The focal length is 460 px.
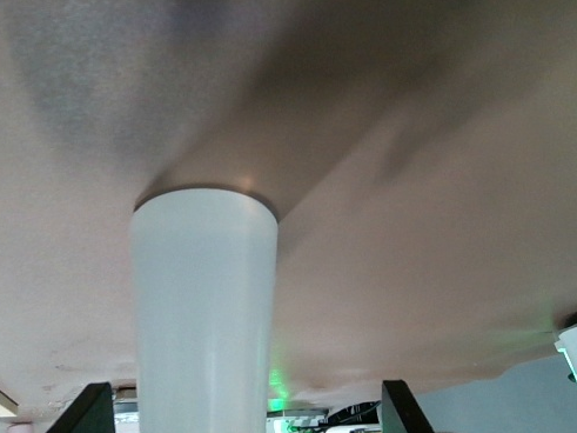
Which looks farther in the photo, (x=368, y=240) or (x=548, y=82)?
(x=368, y=240)

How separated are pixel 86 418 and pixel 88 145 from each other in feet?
0.31

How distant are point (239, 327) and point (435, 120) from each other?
0.11 meters

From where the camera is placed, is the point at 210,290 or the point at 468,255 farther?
the point at 468,255

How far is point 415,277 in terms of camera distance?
0.32 metres

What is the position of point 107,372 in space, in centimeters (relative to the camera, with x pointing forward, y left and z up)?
(57.2, 23.1, -19.9)

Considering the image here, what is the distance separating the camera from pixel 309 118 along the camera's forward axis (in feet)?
0.53

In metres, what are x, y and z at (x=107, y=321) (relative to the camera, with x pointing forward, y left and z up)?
(0.370, 0.149, -0.087)

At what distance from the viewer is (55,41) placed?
12.4 centimetres

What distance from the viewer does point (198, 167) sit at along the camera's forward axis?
0.18 m

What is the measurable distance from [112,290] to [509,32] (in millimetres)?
268

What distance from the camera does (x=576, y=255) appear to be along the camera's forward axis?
30.9 cm

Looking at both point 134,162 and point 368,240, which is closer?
point 134,162

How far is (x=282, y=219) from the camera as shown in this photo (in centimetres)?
22.9

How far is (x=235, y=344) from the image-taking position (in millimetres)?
187

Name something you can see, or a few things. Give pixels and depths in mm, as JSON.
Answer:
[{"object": "whitish bottle", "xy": [207, 361], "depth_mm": 182}]

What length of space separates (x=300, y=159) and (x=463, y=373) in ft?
2.46

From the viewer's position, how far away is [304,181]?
0.652ft
